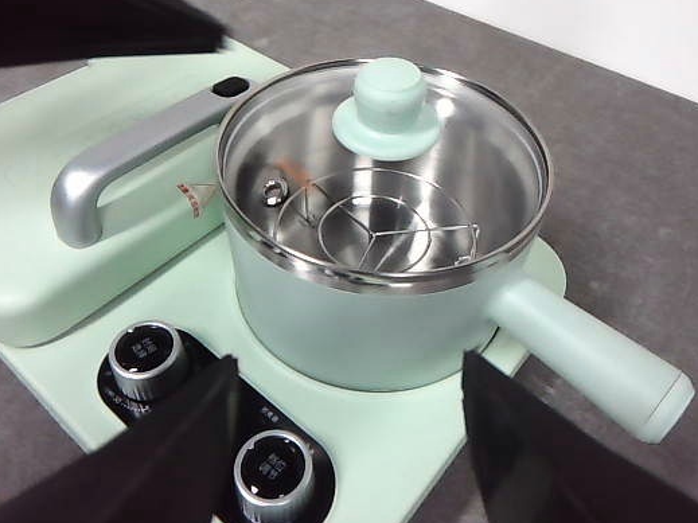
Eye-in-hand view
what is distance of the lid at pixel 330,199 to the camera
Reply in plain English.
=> It's about 33.9 centimeters away.
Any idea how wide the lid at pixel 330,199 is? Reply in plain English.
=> About 9.8 centimeters, judging by the image.
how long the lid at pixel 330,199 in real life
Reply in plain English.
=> Estimated 15.3 centimeters.
